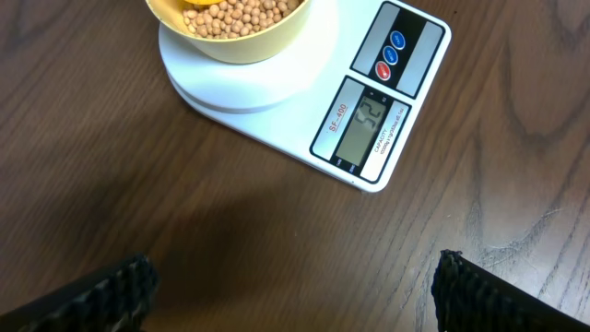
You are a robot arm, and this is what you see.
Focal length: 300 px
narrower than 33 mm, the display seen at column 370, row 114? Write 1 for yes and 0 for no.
1
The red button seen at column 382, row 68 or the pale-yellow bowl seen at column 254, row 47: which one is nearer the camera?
The pale-yellow bowl
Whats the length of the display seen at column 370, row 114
~51 mm
